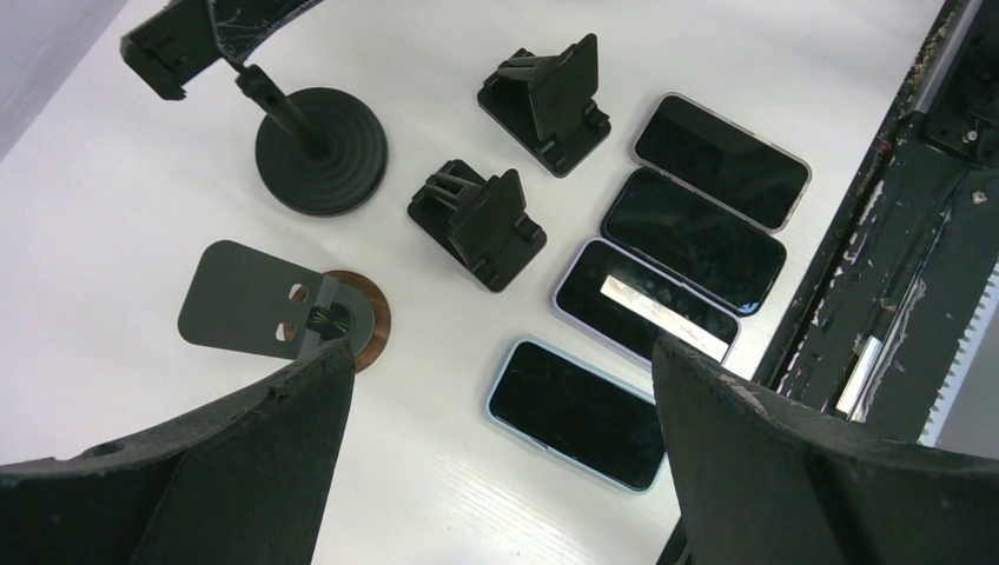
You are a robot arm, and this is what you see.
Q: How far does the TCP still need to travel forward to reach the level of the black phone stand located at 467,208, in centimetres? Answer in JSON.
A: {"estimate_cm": 19}
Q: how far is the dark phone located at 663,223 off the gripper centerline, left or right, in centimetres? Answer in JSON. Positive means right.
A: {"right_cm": 14}
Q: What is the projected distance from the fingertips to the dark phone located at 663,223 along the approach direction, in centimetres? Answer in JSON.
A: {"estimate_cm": 24}
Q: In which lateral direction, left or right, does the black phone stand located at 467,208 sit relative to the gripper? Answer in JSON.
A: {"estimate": "left"}
